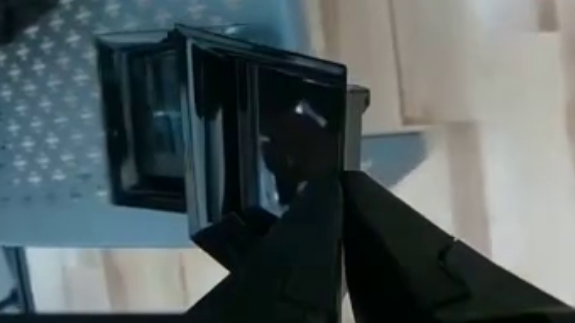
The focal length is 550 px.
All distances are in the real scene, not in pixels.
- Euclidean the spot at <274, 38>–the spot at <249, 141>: 2.0 inches
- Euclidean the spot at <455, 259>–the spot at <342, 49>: 10.6 inches
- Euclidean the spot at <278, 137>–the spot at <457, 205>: 8.1 inches
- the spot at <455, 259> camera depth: 2.8 inches
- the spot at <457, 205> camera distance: 12.4 inches
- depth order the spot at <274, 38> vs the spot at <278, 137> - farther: the spot at <274, 38>
